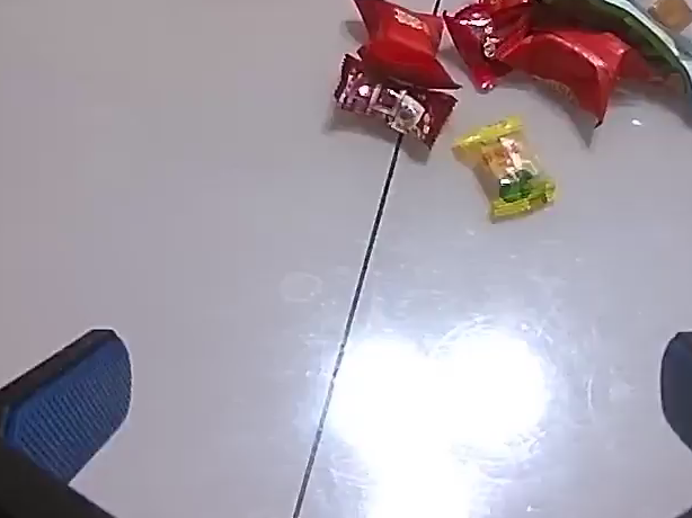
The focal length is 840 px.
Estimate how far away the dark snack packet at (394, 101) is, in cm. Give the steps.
Real size ≈ 5.1 cm
Endpoints: (340, 79), (443, 122)
Size in the image = √((443 − 340)² + (122 − 79)²) = 112 px
Distance = focal length × real size ÷ size in the image = 840 × 5.1 ÷ 112 = 38.2 cm
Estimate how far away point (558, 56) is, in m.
0.393
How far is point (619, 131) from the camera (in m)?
0.402
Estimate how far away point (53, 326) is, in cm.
31.5
